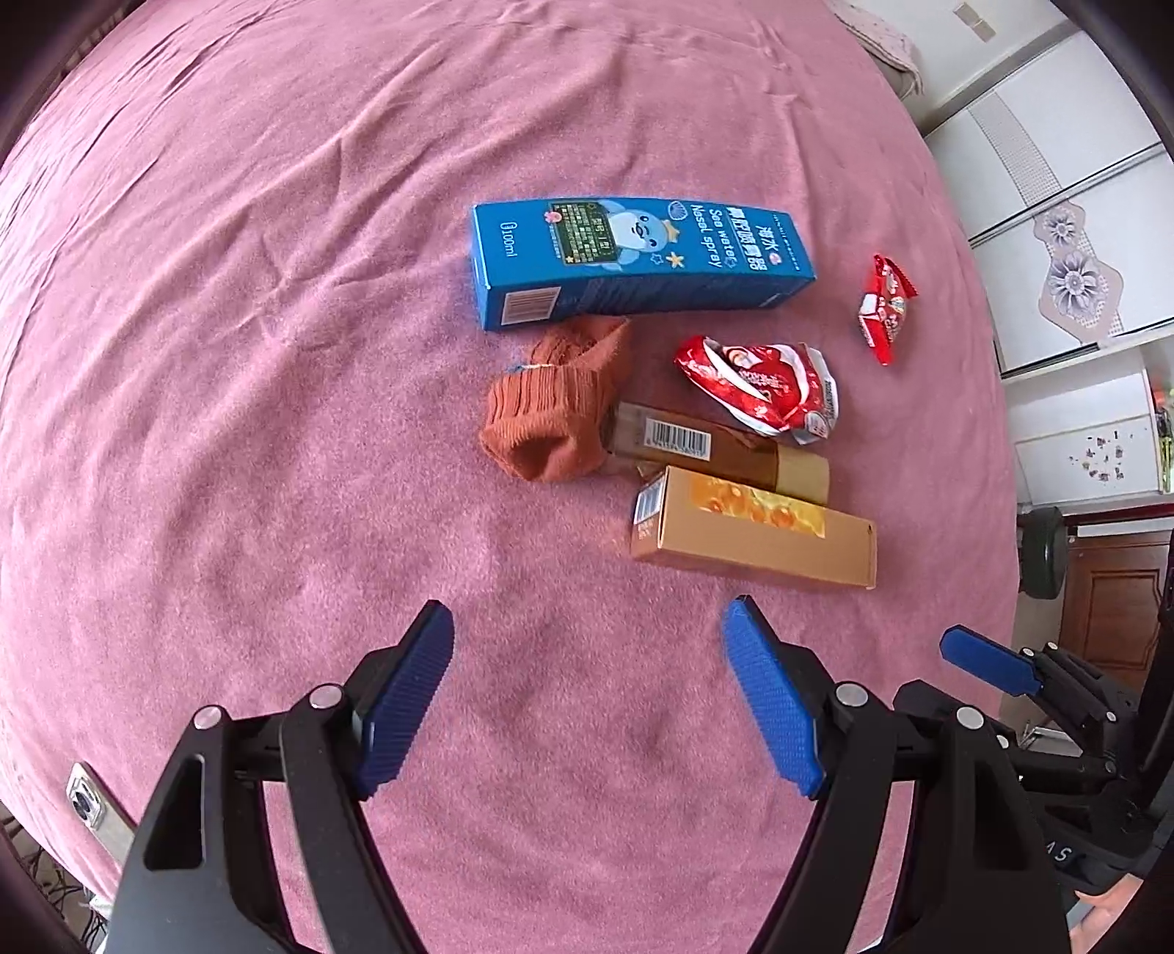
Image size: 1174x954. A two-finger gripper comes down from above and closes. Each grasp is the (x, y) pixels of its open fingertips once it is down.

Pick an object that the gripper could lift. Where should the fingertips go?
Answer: [[858, 277], [901, 333]]

